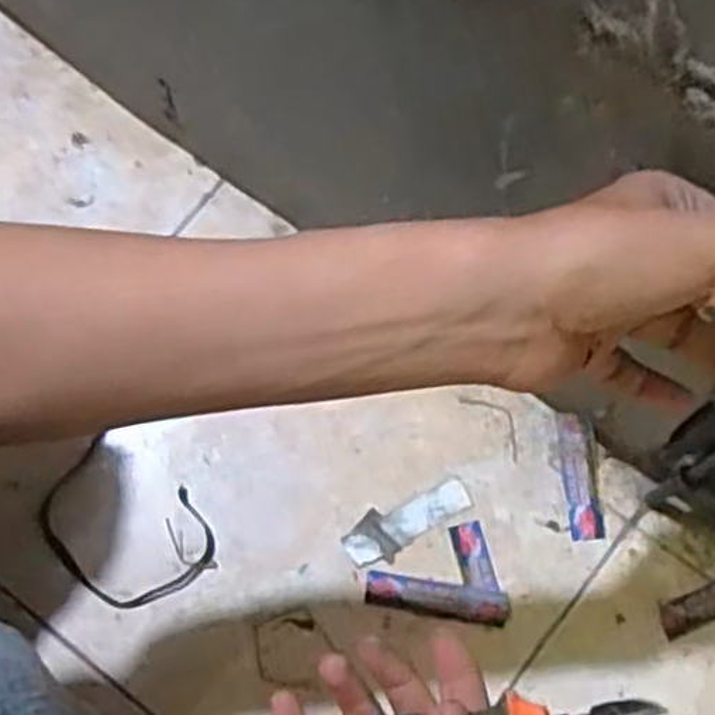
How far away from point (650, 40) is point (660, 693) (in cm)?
44.8

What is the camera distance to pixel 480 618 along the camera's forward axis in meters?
0.649

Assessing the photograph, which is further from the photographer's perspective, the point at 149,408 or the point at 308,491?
the point at 308,491

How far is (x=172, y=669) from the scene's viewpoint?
0.634 m

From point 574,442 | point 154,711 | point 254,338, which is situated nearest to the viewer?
point 254,338

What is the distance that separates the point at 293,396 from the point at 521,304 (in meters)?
0.087

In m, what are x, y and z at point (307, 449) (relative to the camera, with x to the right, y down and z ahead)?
(-0.037, 0.068, 0.686)

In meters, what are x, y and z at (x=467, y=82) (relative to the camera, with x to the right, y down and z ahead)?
(0.049, -0.123, 0.460)

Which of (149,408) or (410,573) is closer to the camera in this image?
(149,408)

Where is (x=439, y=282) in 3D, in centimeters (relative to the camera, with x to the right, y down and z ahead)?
(2.7, -2.4, 33.1)

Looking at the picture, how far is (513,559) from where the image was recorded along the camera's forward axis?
672mm

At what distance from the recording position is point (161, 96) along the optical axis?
2.326ft

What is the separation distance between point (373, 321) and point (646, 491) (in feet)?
1.390

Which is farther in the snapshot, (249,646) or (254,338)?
(249,646)

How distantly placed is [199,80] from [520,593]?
411 mm

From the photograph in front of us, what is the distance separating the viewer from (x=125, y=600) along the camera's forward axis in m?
0.646

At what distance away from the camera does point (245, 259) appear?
13.06 inches

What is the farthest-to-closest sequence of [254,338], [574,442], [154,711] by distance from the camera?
[574,442] → [154,711] → [254,338]

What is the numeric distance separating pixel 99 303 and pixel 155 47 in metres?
0.385

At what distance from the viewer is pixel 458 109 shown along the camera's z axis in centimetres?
47.6

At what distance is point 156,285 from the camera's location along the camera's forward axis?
0.326 metres

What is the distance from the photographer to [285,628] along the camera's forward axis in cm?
64.9

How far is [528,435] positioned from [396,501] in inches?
4.25
